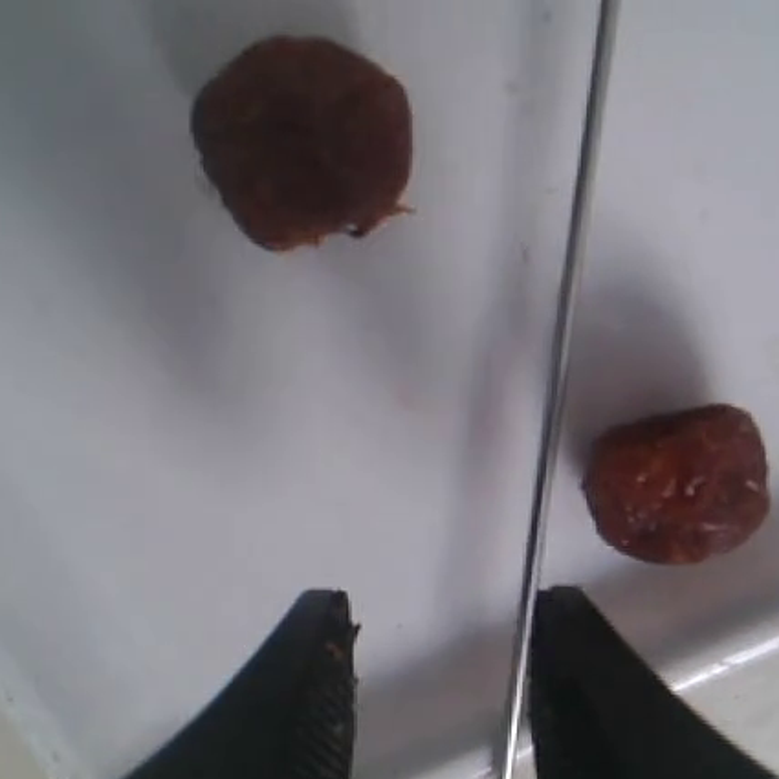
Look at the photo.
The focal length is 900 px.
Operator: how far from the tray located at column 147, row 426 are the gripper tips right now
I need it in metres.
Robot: 0.059 metres
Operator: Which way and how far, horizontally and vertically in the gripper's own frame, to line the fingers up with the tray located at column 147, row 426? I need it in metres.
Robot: left by 0.046 metres, up by 0.021 metres
